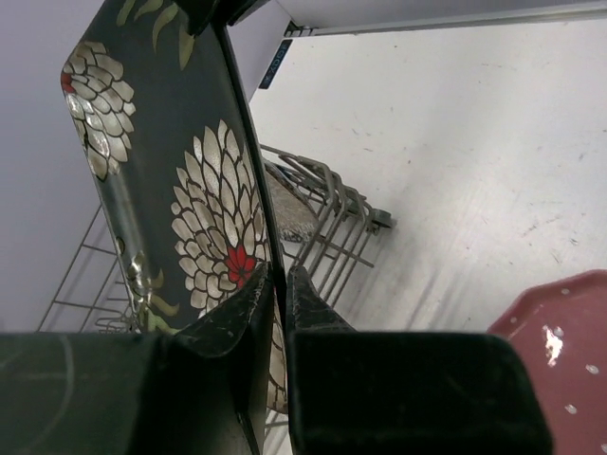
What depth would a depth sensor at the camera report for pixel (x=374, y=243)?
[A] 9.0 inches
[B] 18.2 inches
B
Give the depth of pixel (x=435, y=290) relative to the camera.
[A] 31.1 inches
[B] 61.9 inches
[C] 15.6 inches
C
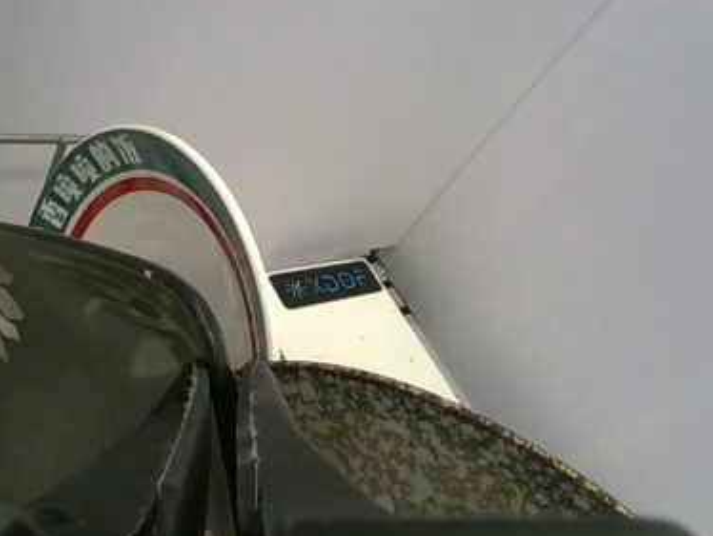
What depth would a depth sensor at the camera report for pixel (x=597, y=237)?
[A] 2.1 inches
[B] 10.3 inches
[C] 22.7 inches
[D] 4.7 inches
C
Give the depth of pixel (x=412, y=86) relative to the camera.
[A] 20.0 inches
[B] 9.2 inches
A
